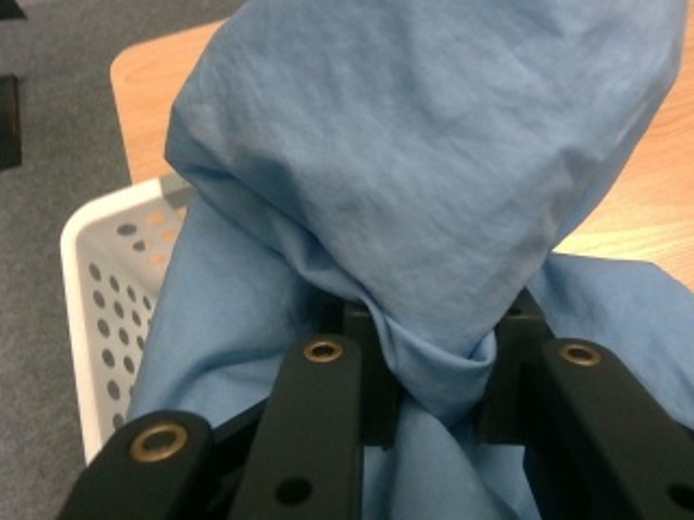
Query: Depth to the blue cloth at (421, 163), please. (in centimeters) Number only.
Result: 7.6
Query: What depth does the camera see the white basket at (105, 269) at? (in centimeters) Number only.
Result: 23.9
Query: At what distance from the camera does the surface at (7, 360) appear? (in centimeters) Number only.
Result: 97.6
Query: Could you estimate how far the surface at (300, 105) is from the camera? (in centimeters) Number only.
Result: 8.1
